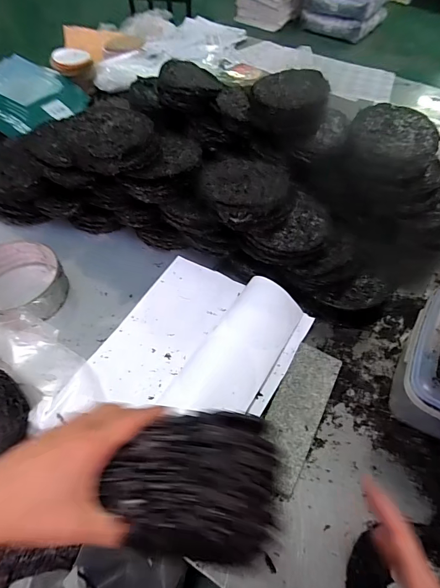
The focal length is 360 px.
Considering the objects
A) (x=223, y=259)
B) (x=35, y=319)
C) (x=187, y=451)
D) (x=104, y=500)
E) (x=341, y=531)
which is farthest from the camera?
(x=223, y=259)

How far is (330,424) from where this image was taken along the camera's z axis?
726mm

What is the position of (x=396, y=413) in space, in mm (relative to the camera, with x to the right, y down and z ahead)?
(352, 238, 712)

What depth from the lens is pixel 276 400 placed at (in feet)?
2.370

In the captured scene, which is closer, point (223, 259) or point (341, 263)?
point (341, 263)

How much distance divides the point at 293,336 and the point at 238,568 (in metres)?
0.443

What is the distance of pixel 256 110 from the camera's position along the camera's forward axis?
3.146 feet

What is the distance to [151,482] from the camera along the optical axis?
0.277 m

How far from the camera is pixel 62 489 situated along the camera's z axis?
0.834ft

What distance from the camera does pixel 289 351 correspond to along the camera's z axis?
0.795m

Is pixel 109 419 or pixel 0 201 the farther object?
pixel 0 201

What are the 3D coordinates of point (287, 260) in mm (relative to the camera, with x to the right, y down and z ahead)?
(146, -73, 779)

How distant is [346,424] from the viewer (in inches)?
28.68

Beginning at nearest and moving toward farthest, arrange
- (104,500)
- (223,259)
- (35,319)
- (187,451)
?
(104,500), (187,451), (35,319), (223,259)

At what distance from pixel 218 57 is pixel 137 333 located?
1.414 metres

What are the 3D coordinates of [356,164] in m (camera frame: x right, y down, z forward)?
(0.349, -0.331, 0.912)

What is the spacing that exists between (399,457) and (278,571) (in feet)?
1.023

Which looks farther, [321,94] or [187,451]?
[321,94]

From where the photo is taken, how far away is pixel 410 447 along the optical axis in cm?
70.5

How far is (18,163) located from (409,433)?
109.7cm

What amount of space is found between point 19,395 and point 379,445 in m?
0.712

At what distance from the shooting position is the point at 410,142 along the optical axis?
86.0 cm

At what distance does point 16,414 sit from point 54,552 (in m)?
0.252
